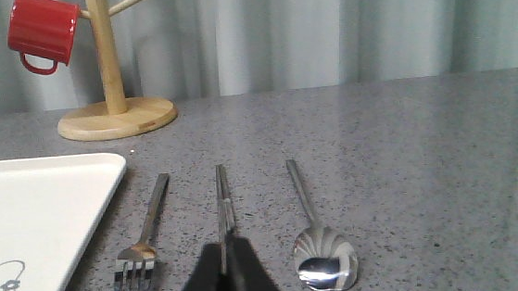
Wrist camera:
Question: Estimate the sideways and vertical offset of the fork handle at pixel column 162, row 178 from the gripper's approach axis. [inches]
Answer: left by 2.2; down by 3.9

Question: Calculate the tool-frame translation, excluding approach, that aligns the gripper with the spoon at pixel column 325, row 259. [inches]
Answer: right by 2.3; down by 3.3

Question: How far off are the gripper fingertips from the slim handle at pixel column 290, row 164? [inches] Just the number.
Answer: 12.0

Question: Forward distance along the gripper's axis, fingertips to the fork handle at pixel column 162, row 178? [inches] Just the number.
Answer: 11.0

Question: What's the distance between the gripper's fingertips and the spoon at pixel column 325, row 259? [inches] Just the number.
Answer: 6.5

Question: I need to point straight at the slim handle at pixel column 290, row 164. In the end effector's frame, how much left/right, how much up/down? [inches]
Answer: right by 2.4; down by 3.4

